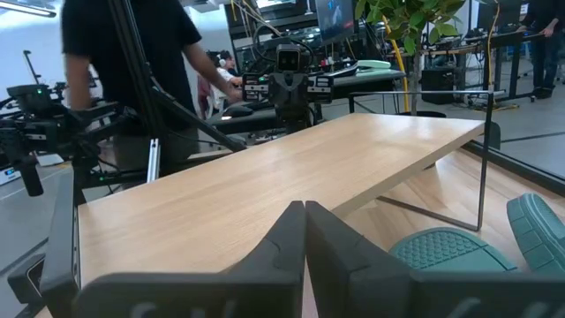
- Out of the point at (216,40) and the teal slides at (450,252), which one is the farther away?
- the point at (216,40)
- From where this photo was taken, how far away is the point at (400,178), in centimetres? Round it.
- roughly 24 centimetres
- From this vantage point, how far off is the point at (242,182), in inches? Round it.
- roughly 10 inches
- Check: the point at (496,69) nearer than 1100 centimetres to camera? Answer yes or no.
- yes
